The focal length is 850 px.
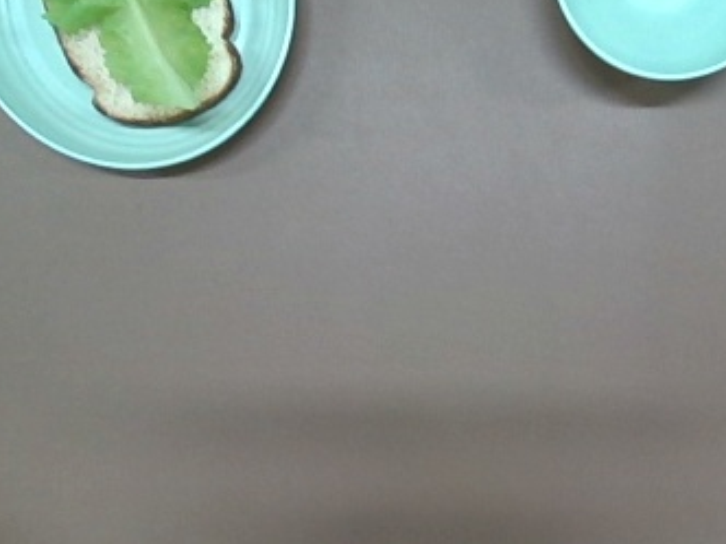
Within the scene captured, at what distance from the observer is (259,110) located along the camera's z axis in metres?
0.550

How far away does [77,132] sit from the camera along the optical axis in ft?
1.810

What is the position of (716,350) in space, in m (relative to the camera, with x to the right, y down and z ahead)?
(0.227, 0.050, 0.522)

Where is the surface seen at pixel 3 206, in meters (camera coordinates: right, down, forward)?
(-0.225, -0.039, 0.573)

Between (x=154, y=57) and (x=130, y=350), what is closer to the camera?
(x=154, y=57)

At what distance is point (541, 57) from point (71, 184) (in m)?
0.304

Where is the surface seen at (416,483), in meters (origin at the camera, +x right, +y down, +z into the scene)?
(0.035, 0.141, 0.550)

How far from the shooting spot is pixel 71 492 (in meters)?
0.579

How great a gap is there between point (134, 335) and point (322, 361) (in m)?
0.123

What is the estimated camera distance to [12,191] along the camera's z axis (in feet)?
1.875

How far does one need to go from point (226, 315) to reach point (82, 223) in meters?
0.107

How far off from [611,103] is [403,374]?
0.700ft

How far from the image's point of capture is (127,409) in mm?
571

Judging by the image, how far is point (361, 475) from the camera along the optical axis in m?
0.554

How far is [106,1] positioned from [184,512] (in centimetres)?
31.9

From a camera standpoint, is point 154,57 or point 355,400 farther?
point 355,400

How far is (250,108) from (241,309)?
12.4 cm

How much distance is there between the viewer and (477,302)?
1.770 ft

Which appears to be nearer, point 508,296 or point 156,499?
point 508,296

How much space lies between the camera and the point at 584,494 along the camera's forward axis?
21.13 inches

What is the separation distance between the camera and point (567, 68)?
20.71 inches
